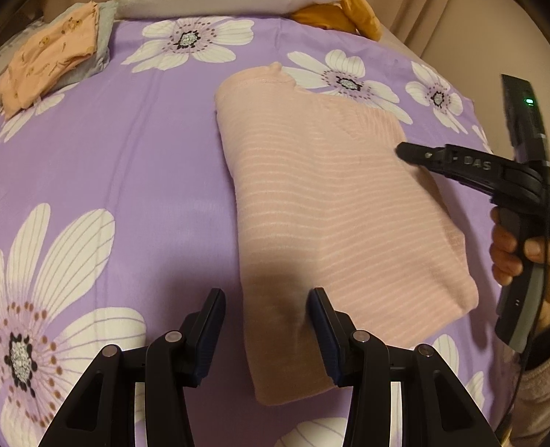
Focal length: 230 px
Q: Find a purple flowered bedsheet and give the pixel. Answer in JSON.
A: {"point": [124, 167]}
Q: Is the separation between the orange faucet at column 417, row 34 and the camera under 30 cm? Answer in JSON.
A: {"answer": null}
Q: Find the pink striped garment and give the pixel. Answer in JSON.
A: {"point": [329, 212]}
